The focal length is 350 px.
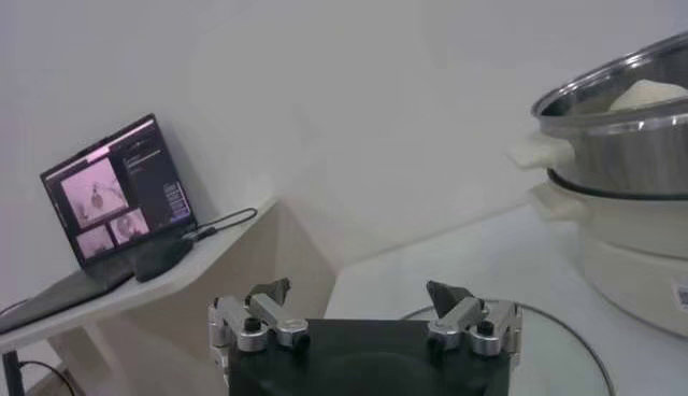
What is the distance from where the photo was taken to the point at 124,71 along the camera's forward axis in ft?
2.334

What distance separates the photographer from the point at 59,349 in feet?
2.559

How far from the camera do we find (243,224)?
0.603m

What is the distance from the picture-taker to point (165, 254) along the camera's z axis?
511 mm

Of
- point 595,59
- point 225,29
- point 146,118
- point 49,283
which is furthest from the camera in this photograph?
point 49,283

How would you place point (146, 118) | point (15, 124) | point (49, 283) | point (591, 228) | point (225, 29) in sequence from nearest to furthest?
point (591, 228)
point (225, 29)
point (146, 118)
point (15, 124)
point (49, 283)

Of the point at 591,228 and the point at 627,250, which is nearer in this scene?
the point at 627,250

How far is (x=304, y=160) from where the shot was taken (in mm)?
710

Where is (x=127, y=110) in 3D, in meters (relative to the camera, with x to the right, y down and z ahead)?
(-0.458, -0.187, 0.735)

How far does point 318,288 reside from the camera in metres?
0.795

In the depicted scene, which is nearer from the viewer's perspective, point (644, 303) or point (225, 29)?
point (644, 303)

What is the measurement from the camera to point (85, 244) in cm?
80.8

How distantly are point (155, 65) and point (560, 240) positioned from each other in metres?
0.790

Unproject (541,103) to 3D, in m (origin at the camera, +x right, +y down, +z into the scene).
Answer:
(0.223, -0.109, 0.401)

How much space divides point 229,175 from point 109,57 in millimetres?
334

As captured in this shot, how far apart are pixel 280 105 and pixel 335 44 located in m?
0.155

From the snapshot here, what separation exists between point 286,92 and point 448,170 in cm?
34.4

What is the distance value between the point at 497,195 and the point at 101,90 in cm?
82.9

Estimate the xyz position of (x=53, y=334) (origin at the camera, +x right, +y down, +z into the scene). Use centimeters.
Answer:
(-43.0, 19.7, 51.4)

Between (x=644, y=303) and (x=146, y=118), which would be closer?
(x=644, y=303)

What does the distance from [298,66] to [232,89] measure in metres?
0.141

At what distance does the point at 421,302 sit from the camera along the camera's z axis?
533 mm

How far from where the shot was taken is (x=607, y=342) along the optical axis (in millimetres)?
344
